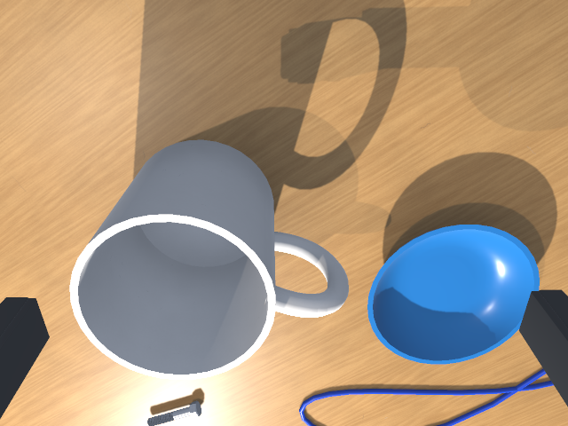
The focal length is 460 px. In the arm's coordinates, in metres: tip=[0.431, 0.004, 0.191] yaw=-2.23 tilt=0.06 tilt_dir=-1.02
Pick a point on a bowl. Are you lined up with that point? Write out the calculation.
Bowl: at (452, 294)
Spot straight below the gripper: (276, 131)
Gap right in the image ≈ 0.104 m
Gap up in the image ≈ -0.103 m
Image right, in the arm's axes = (cos(yaw), sin(yaw)) = (cos(-2.23), sin(-2.23)) = (-0.612, -0.790)
Image up, in the arm's axes = (-sin(yaw), cos(yaw)) = (0.790, -0.612)
Move = gap right × image right + gap up × image up = 0.104 × (-0.612, -0.790) + (-0.103) × (0.790, -0.612) = (-0.145, -0.019) m
Goal = tip + move = (0.431, 0.004) + (-0.145, -0.019) = (0.286, -0.015) m
Distance to move = √((-0.145)² + (-0.019)²) = 0.146 m
Lined up (within 0.02 m)? 0.146 ≥ 0.02, so no
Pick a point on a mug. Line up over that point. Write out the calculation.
Mug: at (192, 272)
Spot straight below the gripper: (276, 131)
Gap right in the image ≈ -0.049 m
Gap up in the image ≈ -0.077 m
Image right, in the arm's axes = (cos(yaw), sin(yaw)) = (cos(-2.23), sin(-2.23)) = (-0.612, -0.790)
Image up, in the arm's axes = (-sin(yaw), cos(yaw)) = (0.790, -0.612)
Move = gap right × image right + gap up × image up = -0.049 × (-0.612, -0.790) + (-0.077) × (0.790, -0.612) = (-0.031, 0.086) m
Goal = tip + move = (0.431, 0.004) + (-0.031, 0.086) = (0.400, 0.090) m
Distance to move = √((-0.031)² + 0.086²) = 0.091 m
Lined up to begin with (within 0.02 m)? 0.091 ≥ 0.02, so no
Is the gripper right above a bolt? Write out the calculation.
Bolt: at (177, 414)
Spot straight below the gripper: (276, 131)
Gap right in the image ≈ -0.072 m
Gap up in the image ≈ -0.195 m
Image right, in the arm's axes = (cos(yaw), sin(yaw)) = (cos(-2.23), sin(-2.23)) = (-0.612, -0.790)
Image up, in the arm's axes = (-sin(yaw), cos(yaw)) = (0.790, -0.612)
Move = gap right × image right + gap up × image up = -0.072 × (-0.612, -0.790) + (-0.195) × (0.790, -0.612) = (-0.110, 0.176) m
Goal = tip + move = (0.431, 0.004) + (-0.110, 0.176) = (0.321, 0.180) m
Distance to move = √((-0.110)² + 0.176²) = 0.208 m
Lined up (within 0.02 m)? 0.208 ≥ 0.02, so no
